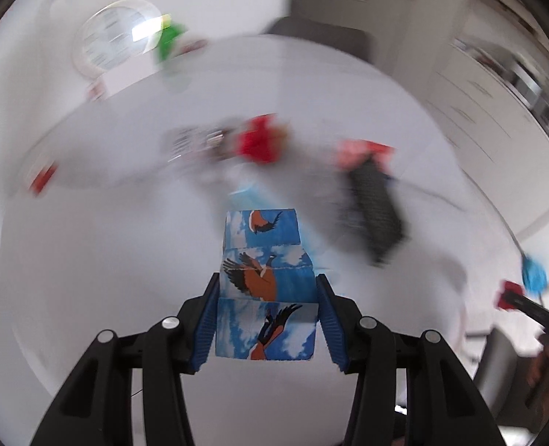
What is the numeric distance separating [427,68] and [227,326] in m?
2.290

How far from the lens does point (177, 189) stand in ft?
1.126

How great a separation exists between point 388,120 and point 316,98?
195 millimetres

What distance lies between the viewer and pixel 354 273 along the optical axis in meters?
0.301

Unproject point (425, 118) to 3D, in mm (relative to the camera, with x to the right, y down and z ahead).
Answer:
(477, -335, 533)

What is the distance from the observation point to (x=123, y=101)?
47.1 cm

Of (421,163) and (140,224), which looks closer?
(140,224)

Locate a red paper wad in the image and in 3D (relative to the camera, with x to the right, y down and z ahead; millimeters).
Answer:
[259,144], at (-24, -134, 364)

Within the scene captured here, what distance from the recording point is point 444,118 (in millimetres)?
1448

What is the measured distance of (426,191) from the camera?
0.389 metres

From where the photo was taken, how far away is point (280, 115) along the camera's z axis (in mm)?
446

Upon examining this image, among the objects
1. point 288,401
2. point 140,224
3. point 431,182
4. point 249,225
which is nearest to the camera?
point 249,225

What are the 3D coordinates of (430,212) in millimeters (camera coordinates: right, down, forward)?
(310, -23, 366)

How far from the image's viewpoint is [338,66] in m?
0.621

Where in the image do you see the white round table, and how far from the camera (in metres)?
(89,282), 0.258 metres

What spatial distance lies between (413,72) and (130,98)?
2.167 m

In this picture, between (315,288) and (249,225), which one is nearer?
(315,288)

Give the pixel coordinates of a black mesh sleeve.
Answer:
[374,208]

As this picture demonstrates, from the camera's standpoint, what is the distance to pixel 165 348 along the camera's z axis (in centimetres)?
5.9

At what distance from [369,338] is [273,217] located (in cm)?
10.2
